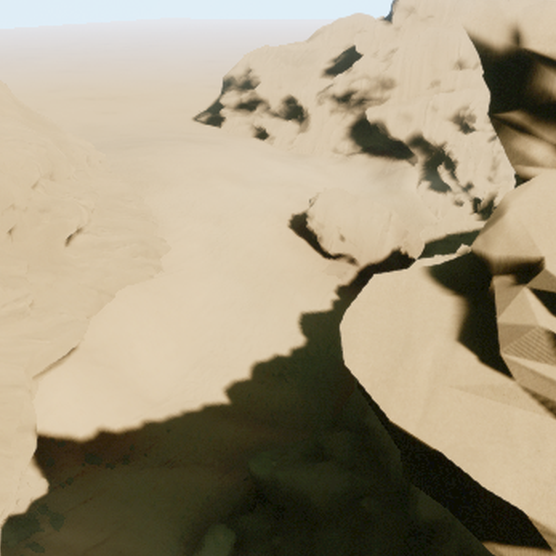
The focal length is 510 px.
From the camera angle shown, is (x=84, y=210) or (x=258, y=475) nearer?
(x=258, y=475)

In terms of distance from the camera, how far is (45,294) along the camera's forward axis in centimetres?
2726

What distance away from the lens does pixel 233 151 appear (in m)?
71.4

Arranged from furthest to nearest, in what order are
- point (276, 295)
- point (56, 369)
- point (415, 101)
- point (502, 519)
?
point (415, 101)
point (276, 295)
point (56, 369)
point (502, 519)

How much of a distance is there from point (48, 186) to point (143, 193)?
19.4 metres

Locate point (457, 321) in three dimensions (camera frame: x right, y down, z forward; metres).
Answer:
(1.91, 0.41, 5.79)

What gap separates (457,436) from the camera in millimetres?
5193

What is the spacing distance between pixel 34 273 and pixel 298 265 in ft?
75.9

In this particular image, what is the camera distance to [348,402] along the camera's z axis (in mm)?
25280

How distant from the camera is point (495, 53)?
656cm

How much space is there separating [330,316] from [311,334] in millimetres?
2868

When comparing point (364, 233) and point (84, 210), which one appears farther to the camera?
point (364, 233)

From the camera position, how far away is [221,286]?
132 feet

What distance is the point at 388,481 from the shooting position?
21.0 m

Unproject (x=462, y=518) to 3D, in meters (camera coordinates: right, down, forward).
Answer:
(1.69, 2.15, 5.34)

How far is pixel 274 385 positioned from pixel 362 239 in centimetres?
1767

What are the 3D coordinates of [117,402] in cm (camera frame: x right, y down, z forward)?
(-838, 622, 2785)

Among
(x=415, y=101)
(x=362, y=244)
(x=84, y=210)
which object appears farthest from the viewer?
(x=415, y=101)

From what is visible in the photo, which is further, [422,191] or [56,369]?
[422,191]

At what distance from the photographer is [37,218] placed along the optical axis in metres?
28.6

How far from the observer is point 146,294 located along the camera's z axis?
34.7 metres

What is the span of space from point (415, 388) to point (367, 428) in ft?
57.2

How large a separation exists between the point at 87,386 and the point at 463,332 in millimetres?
24604
